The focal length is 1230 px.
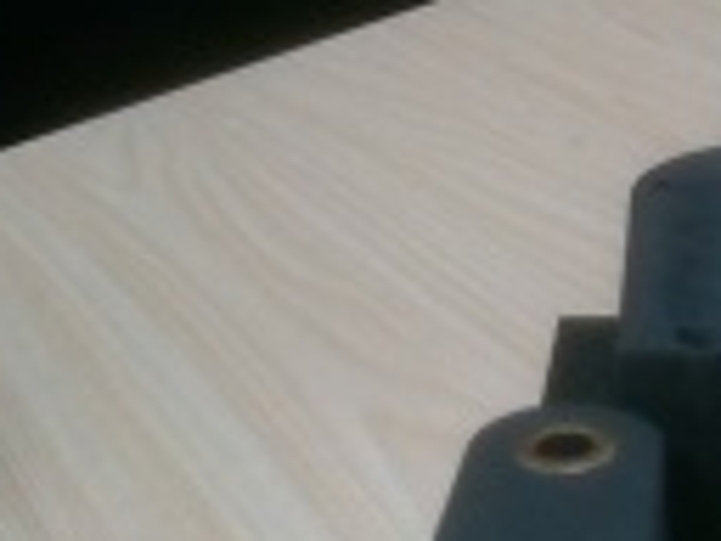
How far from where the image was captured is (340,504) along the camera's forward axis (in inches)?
14.56

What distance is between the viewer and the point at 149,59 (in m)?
0.677

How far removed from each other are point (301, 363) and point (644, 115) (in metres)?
0.194

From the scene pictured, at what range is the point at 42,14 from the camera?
648 millimetres

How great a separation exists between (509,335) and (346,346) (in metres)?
0.055

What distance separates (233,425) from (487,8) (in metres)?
0.321

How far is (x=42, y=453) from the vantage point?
421mm

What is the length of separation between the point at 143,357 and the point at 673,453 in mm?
388

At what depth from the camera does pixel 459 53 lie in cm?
60.7

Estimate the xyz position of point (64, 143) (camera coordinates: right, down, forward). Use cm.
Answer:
(-12.7, -5.8, 60.1)

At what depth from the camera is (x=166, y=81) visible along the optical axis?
68.6 centimetres

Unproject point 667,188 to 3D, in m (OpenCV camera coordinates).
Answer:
(0.024, -0.006, 0.094)

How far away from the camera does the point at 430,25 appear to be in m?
0.644

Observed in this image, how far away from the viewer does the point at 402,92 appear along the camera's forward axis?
0.583 meters

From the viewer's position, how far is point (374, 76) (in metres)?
0.604

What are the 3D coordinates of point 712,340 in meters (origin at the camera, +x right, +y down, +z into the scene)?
(0.021, 0.004, 0.072)

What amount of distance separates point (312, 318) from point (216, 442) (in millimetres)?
64

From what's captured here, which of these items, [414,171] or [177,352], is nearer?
[177,352]

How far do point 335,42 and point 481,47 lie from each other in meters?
0.079
